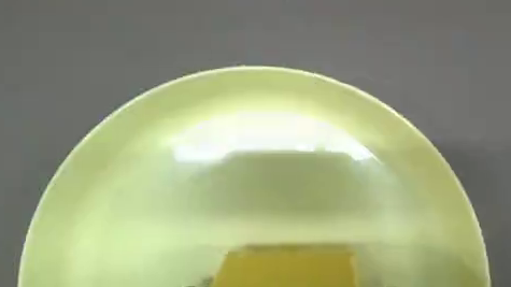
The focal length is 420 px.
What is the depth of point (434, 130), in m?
0.183
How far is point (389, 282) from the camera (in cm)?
17.7
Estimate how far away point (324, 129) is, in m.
0.175
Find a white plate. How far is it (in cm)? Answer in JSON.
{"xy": [224, 159], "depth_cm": 17.3}
